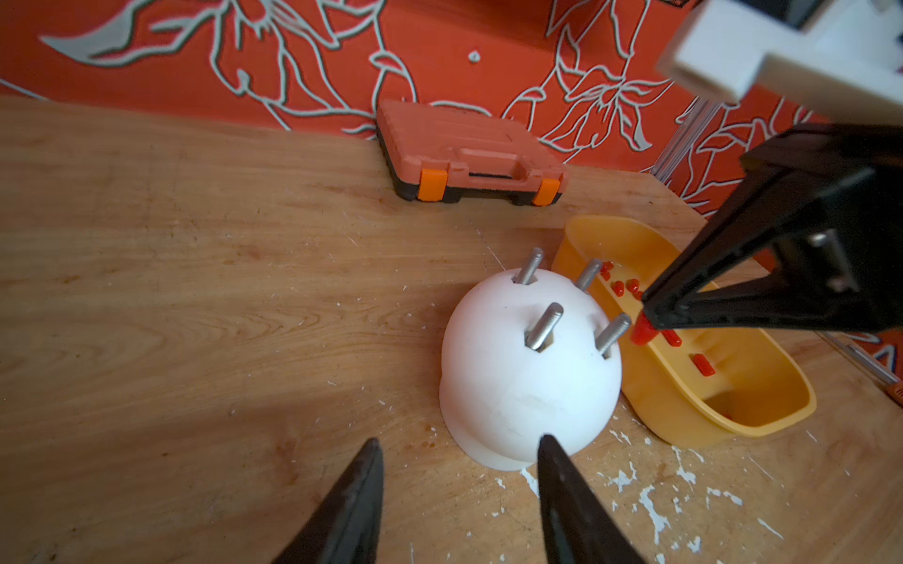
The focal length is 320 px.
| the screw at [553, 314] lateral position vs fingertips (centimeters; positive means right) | 4.6 |
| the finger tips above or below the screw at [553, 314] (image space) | below |
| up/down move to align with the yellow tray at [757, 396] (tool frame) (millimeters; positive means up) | -150 |
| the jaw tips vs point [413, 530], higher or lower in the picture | higher |
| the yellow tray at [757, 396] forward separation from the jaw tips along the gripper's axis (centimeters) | 15.9 |
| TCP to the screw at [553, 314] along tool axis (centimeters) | 6.6 |
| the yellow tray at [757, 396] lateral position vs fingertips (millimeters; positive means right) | 290 |
